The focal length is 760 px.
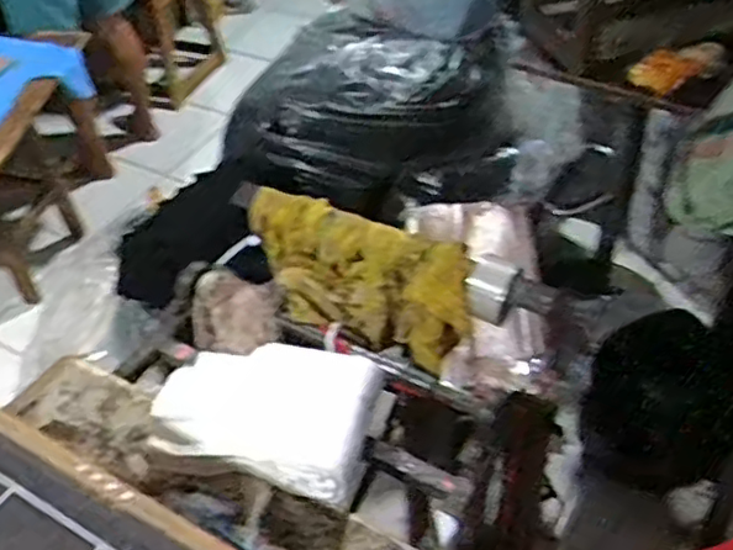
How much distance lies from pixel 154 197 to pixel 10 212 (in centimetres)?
61.8

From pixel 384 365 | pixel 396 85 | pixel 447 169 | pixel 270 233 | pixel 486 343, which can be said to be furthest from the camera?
pixel 447 169

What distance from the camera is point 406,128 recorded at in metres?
1.64

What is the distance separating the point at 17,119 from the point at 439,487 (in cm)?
157.6

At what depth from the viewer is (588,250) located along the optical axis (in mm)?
2033

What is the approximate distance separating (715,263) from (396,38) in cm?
112.2

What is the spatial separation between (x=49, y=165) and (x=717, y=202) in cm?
192.8

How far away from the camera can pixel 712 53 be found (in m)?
1.27

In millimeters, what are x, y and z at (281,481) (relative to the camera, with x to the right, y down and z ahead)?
(-95, 233, 859)

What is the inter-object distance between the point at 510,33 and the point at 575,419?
90.4cm

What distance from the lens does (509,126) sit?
184.1cm

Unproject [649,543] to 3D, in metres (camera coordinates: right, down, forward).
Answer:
(0.613, 0.581, 1.650)

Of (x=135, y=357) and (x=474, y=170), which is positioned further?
(x=474, y=170)

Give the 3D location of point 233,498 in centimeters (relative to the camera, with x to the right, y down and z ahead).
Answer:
(-15.0, 25.3, 86.1)

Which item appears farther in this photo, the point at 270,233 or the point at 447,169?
the point at 447,169

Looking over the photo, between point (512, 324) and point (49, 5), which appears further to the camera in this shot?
point (49, 5)

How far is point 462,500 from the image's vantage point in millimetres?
891

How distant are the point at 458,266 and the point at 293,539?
401 millimetres

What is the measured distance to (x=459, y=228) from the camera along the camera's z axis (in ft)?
4.94

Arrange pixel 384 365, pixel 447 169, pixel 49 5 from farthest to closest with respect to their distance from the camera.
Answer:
1. pixel 49 5
2. pixel 447 169
3. pixel 384 365

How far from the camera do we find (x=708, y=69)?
1.29 m

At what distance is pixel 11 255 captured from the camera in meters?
2.20

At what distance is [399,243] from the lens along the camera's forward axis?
1021mm
